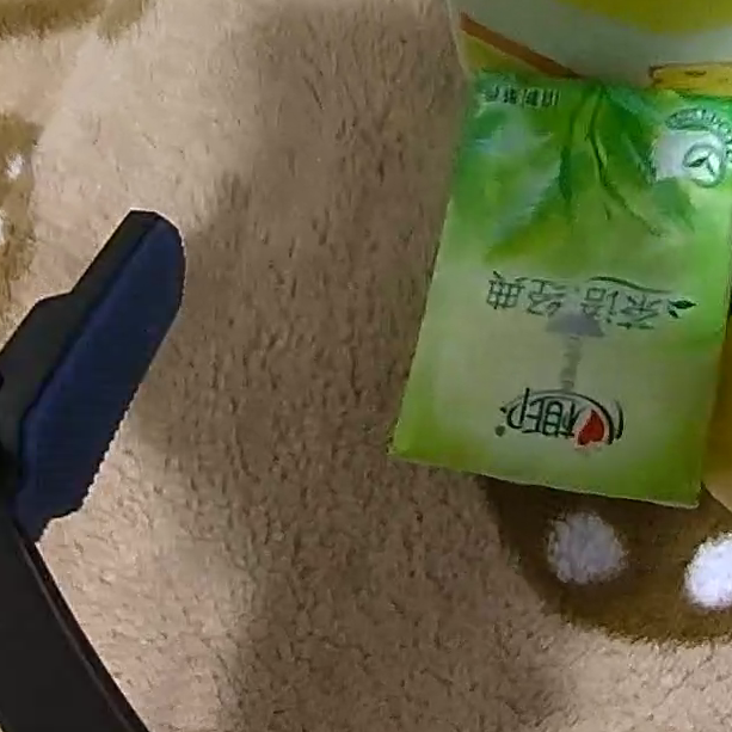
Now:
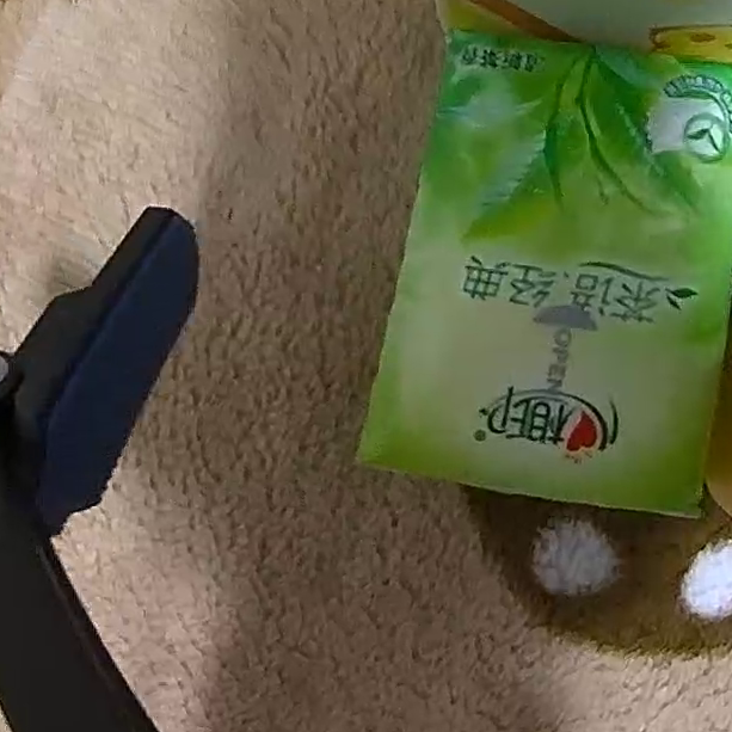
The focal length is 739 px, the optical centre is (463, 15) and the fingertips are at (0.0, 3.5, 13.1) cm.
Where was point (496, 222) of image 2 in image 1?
[516, 242]
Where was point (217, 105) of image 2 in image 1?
[253, 138]
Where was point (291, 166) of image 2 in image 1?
[324, 193]
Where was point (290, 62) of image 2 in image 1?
[321, 98]
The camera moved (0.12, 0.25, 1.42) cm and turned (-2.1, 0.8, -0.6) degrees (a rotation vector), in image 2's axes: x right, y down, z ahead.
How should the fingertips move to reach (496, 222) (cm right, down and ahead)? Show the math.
Same point in image 1: (516, 242)
Lens distortion: too large to triangulate
Depth ~ 10.9 cm
Right of the camera = (x - centre x) * depth / focal length = (496 - 463) * 10.9 / 739 = 0.5 cm
Down from the camera = (y - centre y) * depth / focal length = (222 - 15) * 10.9 / 739 = 3.1 cm
Offset = (right, down, depth) - fingertips = (0.5, 3.1, 10.9) - (0.0, 3.5, 13.1) = (0.5, -0.4, -2.2) cm
Would the fingertips close on that exact spot? yes
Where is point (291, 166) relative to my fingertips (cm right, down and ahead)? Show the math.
Same point in image 1: (324, 193)
Lens distortion: small
With the camera's turn undone = (324, 193) rotated by (2.1, -0.8, 0.6) degrees = (313, 164)
Disparity in x = 313 - 291 = 22 px
Pixels from centre = 313 - 463 = -150 px
Depth = (focal length * move right - pixels from centre * move ahead) / disparity = (739 * 0.12 - (-150) * 1.42) / 22 = (88.68 - (-213)) / 22 = 301.68 / 22 = 13.7 cm
Right of the camera ~ -3.3 cm
Down from the camera ~ 2.9 cm
Offset = (right, down, depth) - fingertips = (-3.3, 2.9, 13.7) - (0.0, 3.5, 13.1) = (-3.3, -0.6, 0.6) cm
Would the fingertips close on that exact spot? maybe
